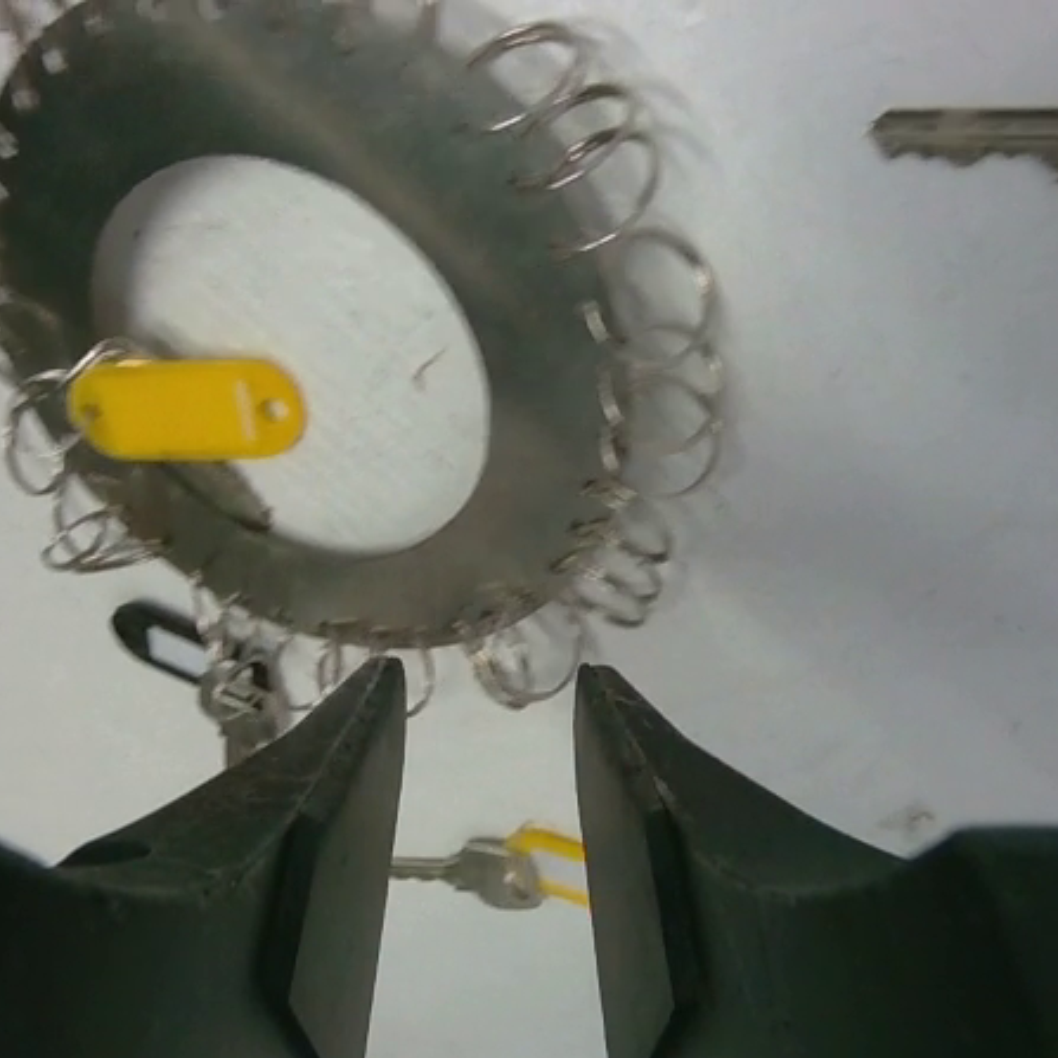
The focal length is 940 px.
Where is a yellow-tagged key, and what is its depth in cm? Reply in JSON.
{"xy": [140, 408], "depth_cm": 19.6}
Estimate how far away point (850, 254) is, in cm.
15.1
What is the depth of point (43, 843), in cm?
32.3
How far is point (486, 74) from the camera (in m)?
0.14
